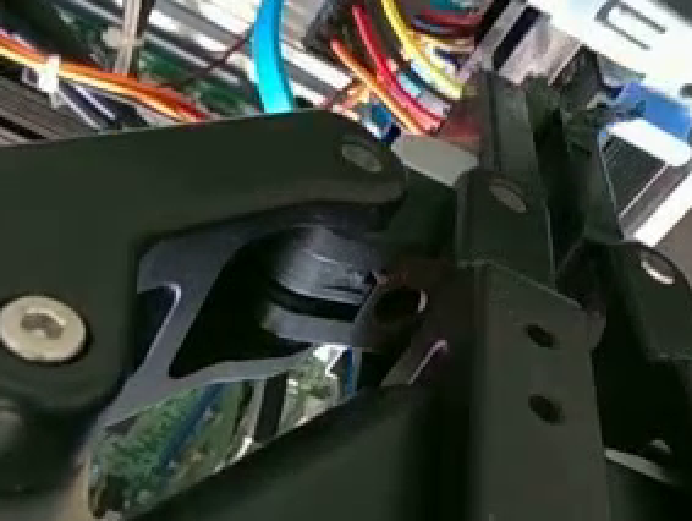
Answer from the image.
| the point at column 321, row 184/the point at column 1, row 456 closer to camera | The point at column 1, row 456 |
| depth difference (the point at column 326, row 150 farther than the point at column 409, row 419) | 2.6 cm |
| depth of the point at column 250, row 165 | 10.2 cm |
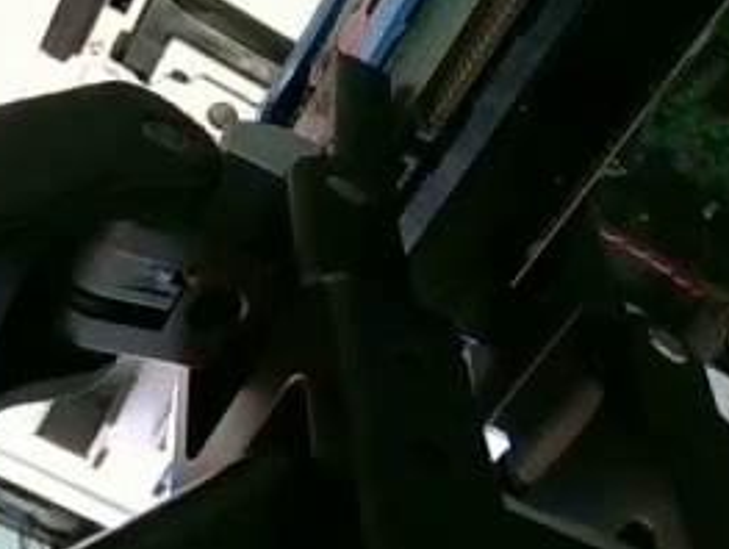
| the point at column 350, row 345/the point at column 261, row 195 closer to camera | The point at column 350, row 345 |
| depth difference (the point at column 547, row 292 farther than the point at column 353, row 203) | 2.2 cm |
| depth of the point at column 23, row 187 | 9.5 cm |
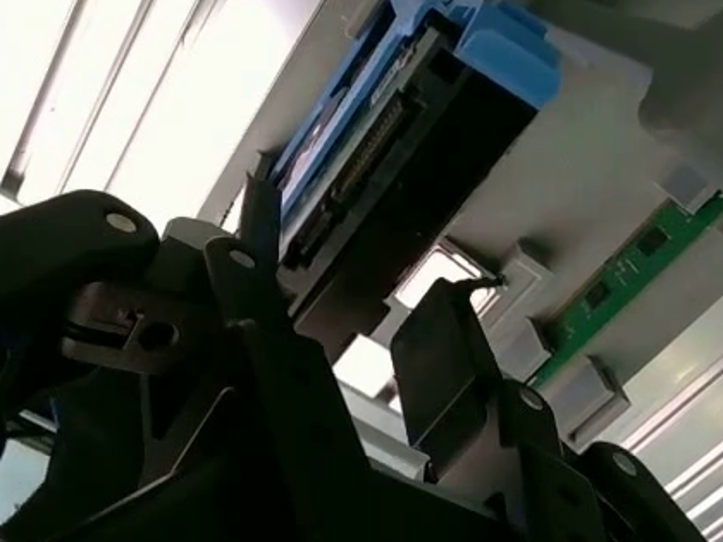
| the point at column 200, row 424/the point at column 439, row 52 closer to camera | The point at column 200, row 424 |
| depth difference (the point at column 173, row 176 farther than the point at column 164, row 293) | 18.0 cm |
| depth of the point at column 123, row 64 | 26.2 cm |
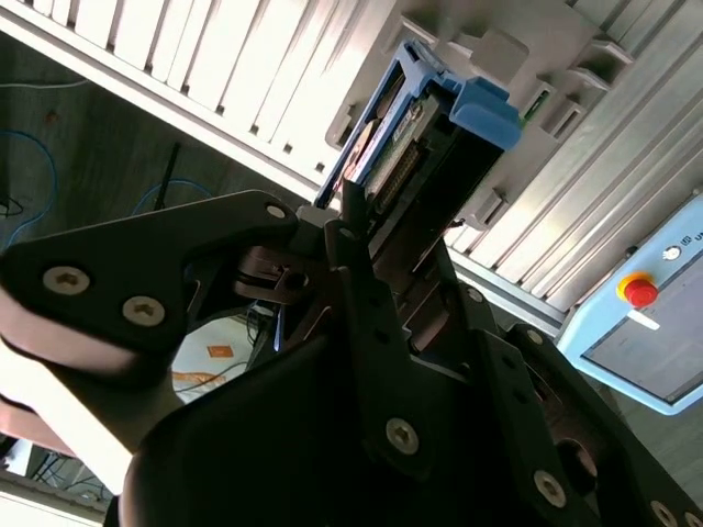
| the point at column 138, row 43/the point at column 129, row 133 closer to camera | The point at column 138, row 43 |
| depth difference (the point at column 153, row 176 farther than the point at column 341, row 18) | 96.6 cm |
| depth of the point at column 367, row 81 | 42.0 cm |
